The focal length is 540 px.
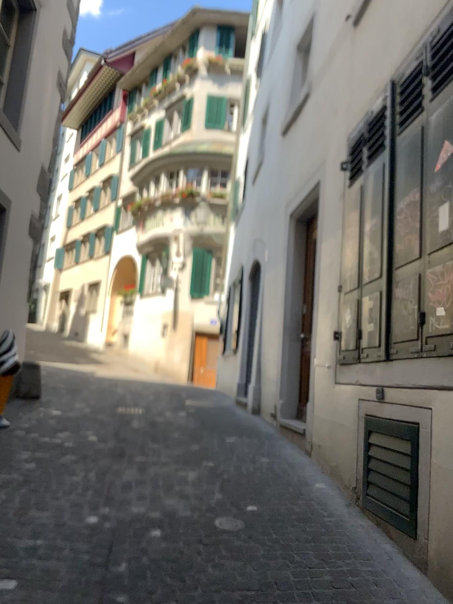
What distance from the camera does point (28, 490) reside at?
3.72m

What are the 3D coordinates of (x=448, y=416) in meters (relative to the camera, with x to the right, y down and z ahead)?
(1.12, 0.58, 2.75)

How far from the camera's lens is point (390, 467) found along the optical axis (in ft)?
11.3

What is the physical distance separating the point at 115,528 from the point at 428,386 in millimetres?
1998

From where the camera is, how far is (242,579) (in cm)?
275

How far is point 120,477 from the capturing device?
4198 millimetres

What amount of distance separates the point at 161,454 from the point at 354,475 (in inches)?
69.6

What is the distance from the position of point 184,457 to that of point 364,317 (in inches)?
80.9

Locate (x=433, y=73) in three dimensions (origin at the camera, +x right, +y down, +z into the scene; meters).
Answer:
(1.24, -1.37, 3.23)

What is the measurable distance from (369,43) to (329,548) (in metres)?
3.85

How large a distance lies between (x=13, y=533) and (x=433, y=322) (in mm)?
2599

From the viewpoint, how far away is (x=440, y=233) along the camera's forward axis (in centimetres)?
297

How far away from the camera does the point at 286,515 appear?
360 cm

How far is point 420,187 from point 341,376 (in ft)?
5.87

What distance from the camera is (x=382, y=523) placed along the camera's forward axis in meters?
3.42

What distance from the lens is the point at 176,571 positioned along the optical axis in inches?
110

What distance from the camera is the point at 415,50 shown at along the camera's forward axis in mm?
3572

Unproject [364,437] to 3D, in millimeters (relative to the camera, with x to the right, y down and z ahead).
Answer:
(989, 967, 3904)
